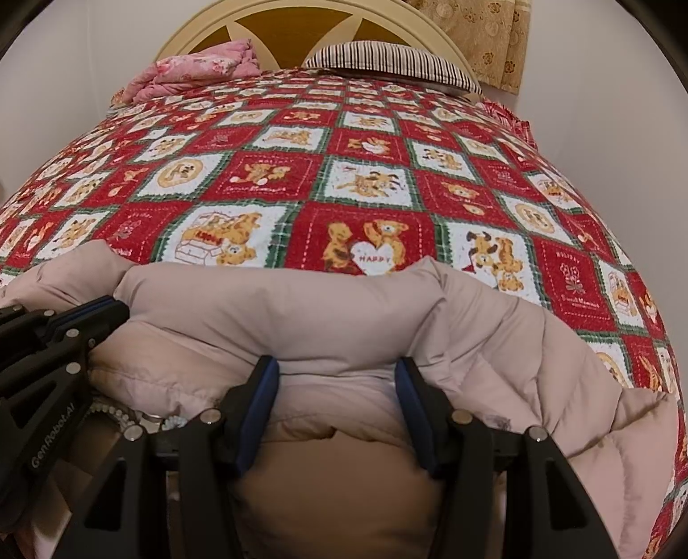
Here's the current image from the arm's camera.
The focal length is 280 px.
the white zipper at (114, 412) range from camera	7.8cm
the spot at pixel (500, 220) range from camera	21.3cm
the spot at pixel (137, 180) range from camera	22.4cm
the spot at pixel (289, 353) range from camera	10.7cm
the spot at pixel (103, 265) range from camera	11.8cm
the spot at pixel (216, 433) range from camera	6.3cm
